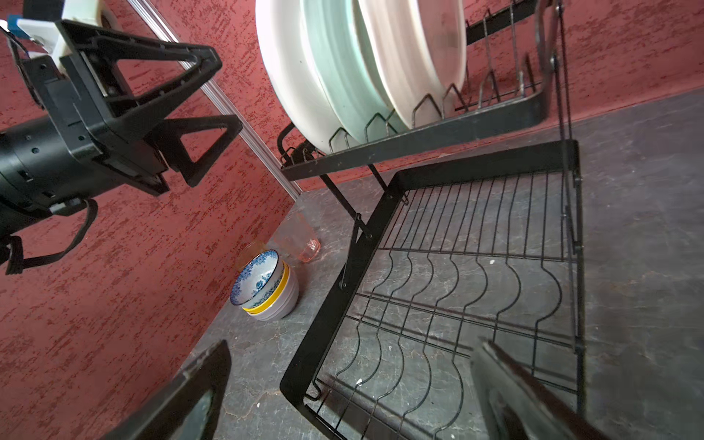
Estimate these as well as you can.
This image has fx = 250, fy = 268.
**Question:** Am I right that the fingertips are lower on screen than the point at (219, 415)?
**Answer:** No.

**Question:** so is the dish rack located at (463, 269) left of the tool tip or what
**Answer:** No.

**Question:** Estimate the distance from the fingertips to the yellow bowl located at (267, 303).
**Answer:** About 39.9 centimeters.

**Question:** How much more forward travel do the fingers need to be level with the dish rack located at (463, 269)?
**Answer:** About 20.9 centimeters.

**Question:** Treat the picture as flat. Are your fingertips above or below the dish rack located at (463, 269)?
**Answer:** Below.

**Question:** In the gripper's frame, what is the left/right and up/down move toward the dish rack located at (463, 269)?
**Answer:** Right: 16.3 centimeters, down: 13.1 centimeters.

